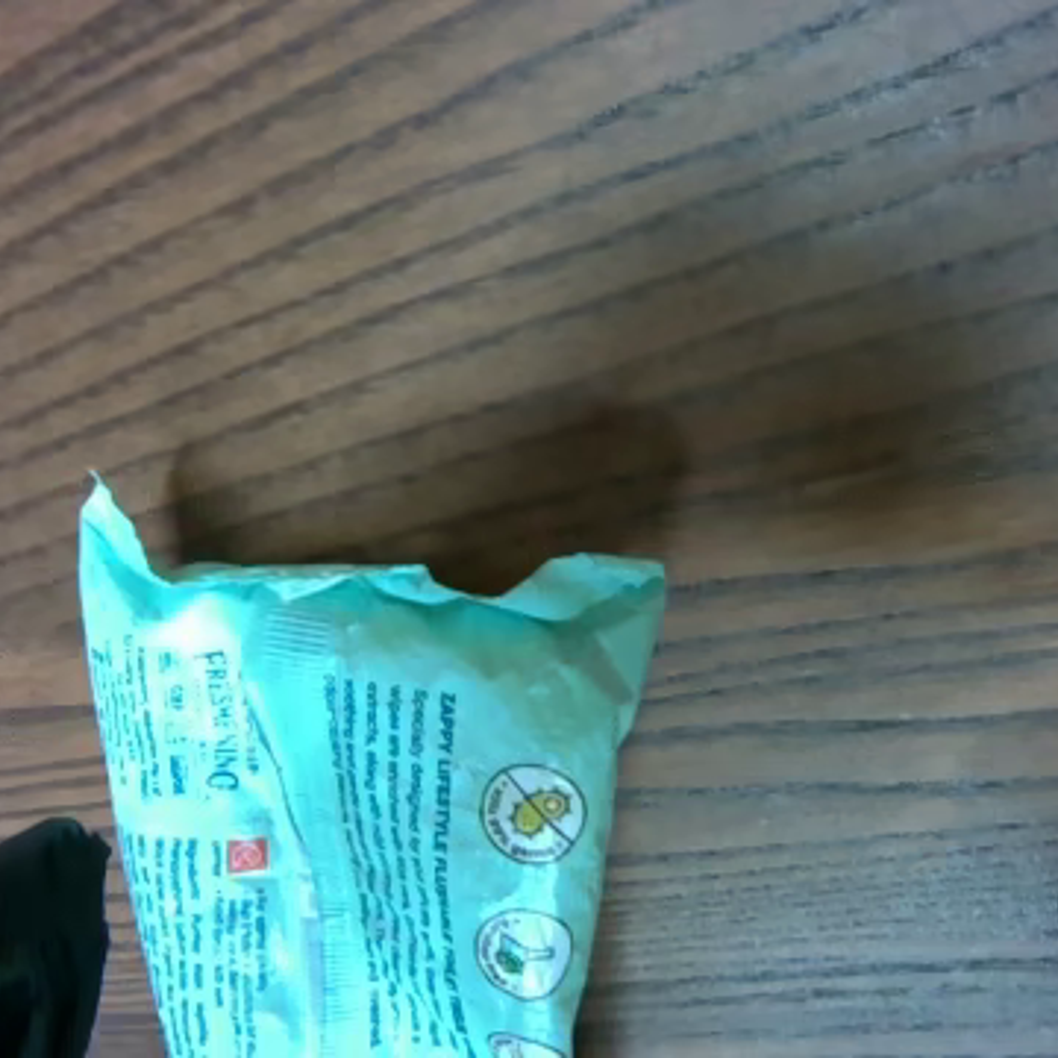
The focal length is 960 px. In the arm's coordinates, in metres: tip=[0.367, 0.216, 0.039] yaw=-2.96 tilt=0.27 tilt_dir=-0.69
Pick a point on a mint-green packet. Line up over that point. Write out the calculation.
Mint-green packet: pixel (365, 721)
Spot straight below the gripper: (665, 695)
Error right in the image: about -0.034 m
Error up in the image: about 0.005 m (measured in the arm's xy plane; from this camera angle, the point appears below the landing spot)
Image right, in the arm's axes = (cos(yaw), sin(yaw)) = (cos(-2.96), sin(-2.96)) = (-0.984, -0.181)
Image up, in the arm's axes = (-sin(yaw), cos(yaw)) = (0.181, -0.984)
Move = error right * image right + error up * image up = -0.034 * (-0.984, -0.181) + 0.005 * (0.181, -0.984) = (0.034, 0.001) m
New position = tip + move = (0.367, 0.216) + (0.034, 0.001) = (0.401, 0.217) m
Length of the move = sqrt(0.034^2 + 0.001^2) = 0.034 m
Lined up before the move (within 0.02 m)? 0.034 >= 0.02, so no
